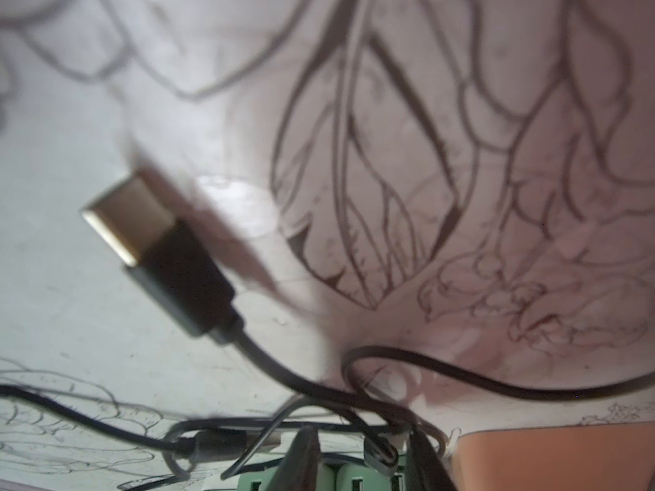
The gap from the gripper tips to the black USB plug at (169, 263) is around 2.9 inches.
